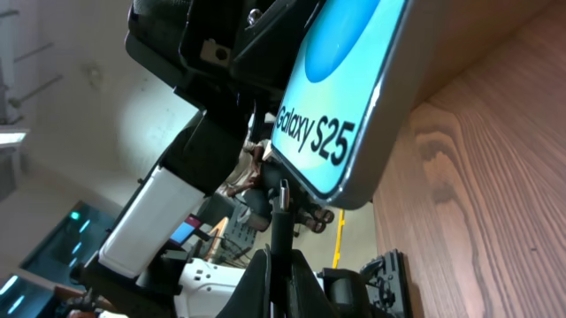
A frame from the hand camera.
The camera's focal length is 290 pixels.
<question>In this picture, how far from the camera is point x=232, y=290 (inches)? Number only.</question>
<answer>14.2</answer>
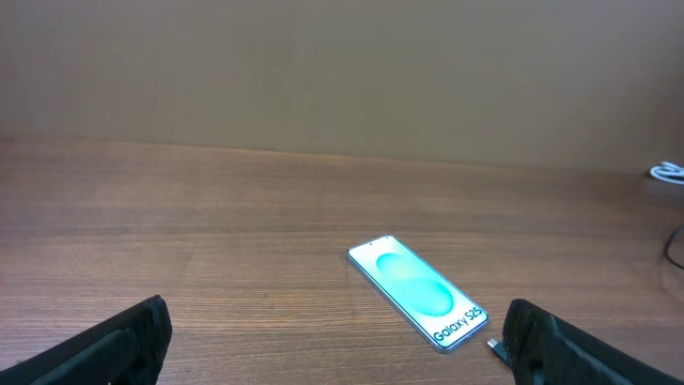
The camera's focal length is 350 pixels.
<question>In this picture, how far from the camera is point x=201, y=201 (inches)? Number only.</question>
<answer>17.6</answer>
